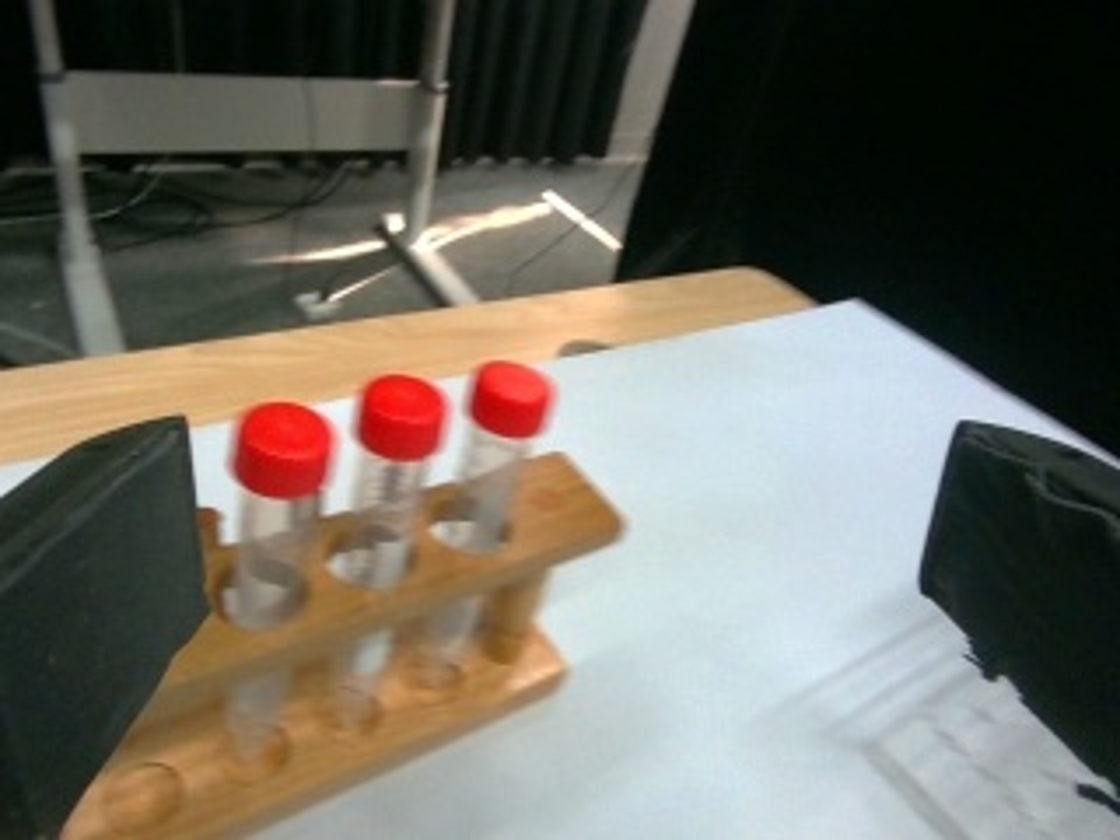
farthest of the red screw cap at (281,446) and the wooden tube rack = wooden tube rack
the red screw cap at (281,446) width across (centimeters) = 1.9
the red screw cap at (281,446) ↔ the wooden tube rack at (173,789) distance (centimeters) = 11.9
